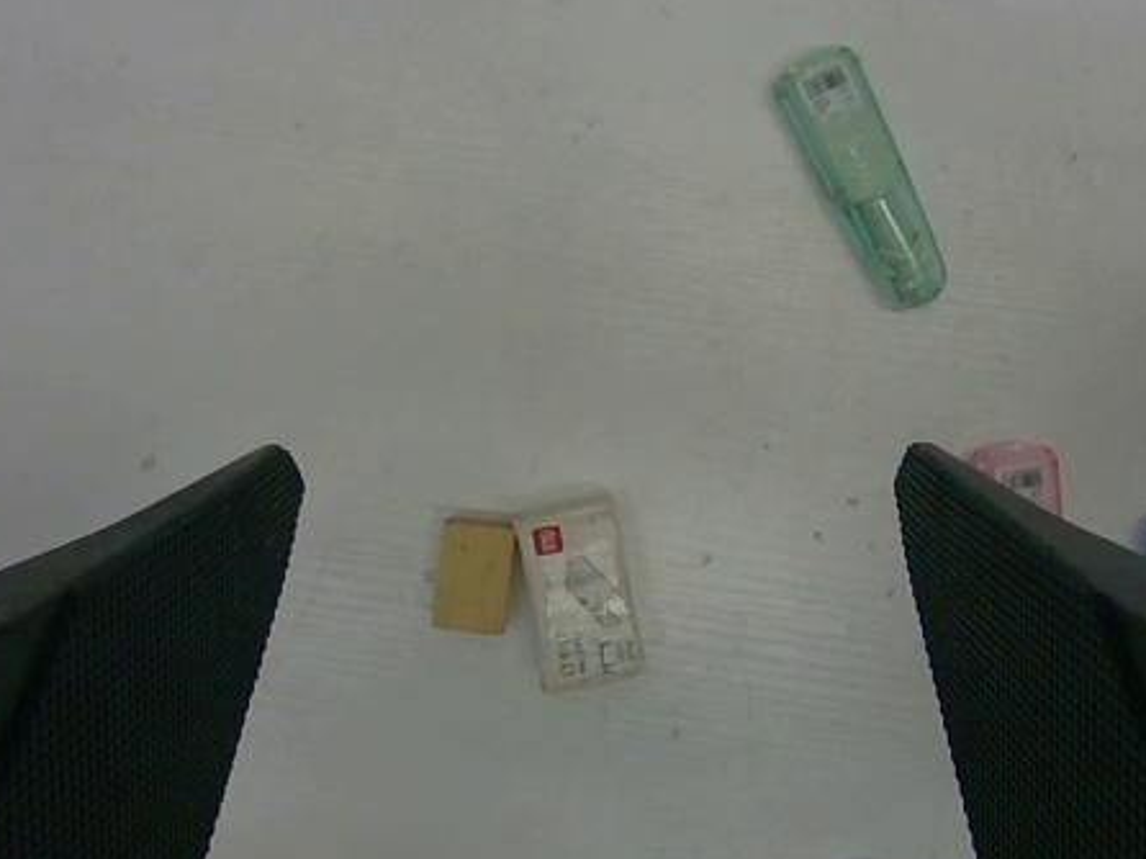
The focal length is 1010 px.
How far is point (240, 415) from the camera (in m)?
0.307
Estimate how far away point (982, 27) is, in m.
0.325
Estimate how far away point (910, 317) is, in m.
0.322
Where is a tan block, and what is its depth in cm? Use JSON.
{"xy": [479, 549], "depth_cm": 29.9}
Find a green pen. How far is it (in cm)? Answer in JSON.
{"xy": [826, 99], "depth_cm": 30.8}
